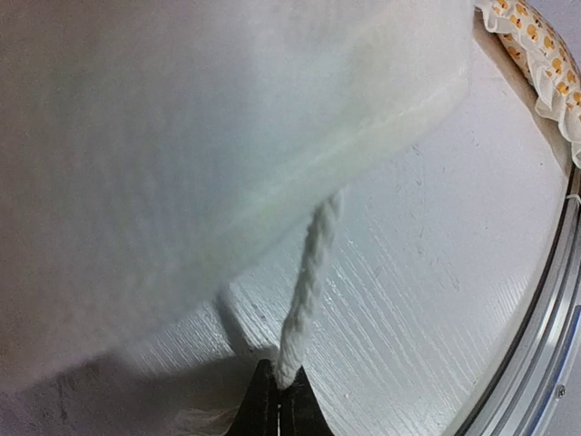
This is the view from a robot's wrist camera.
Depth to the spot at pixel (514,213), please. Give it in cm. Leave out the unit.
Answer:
16.8
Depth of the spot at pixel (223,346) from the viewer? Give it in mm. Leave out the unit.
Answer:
93
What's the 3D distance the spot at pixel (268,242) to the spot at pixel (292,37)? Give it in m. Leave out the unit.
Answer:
0.097
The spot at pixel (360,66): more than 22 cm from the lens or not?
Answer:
nope
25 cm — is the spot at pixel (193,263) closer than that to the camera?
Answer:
yep
